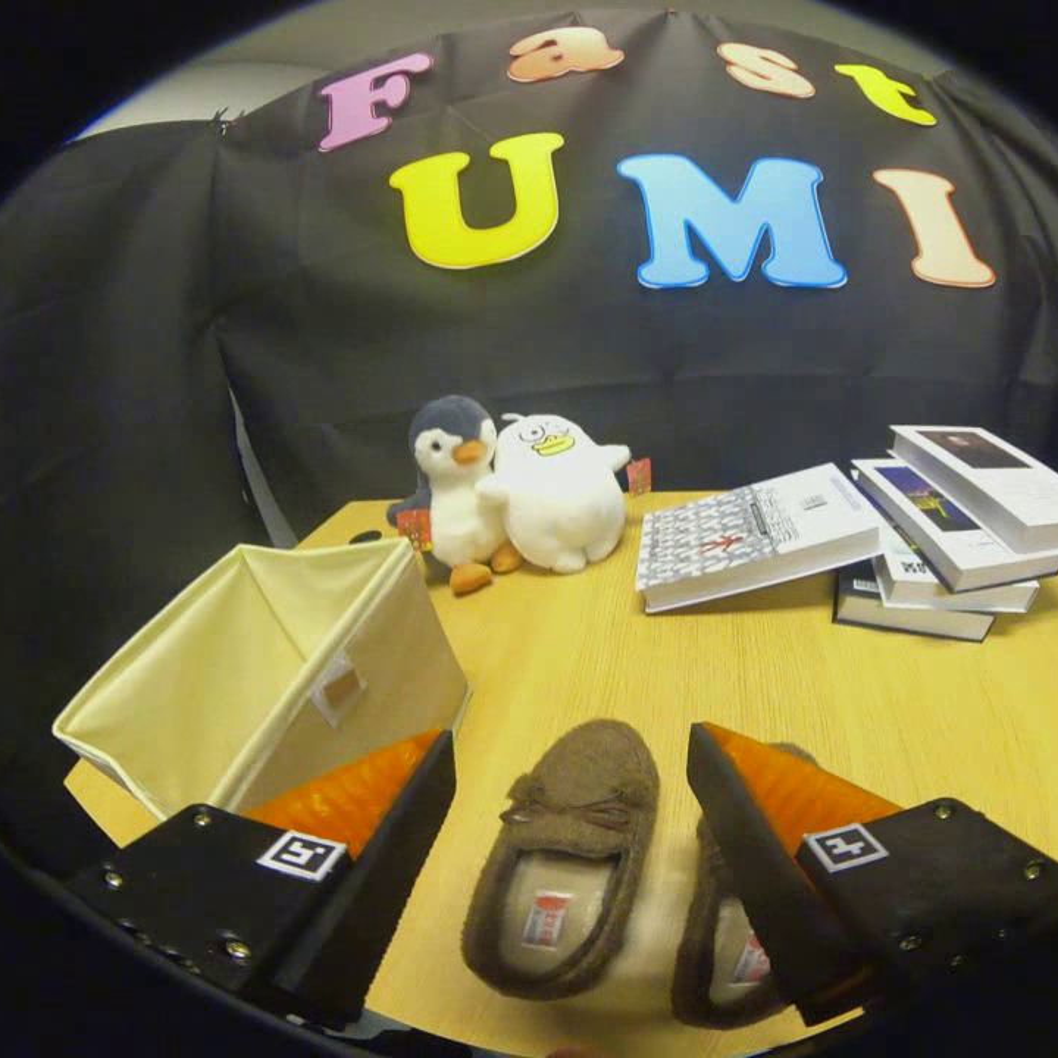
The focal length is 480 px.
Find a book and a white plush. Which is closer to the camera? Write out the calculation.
Book: pixel (788, 526), depth ≈ 43.1 cm
White plush: pixel (553, 487), depth ≈ 51.0 cm
Depths: 43.1 < 51.0
Closer to the camera: book
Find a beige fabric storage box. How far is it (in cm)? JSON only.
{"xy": [213, 739], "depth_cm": 28.5}
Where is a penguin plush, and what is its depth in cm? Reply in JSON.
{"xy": [448, 431], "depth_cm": 48.6}
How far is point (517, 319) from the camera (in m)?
0.712
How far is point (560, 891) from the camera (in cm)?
22.6
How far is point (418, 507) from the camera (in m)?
0.520
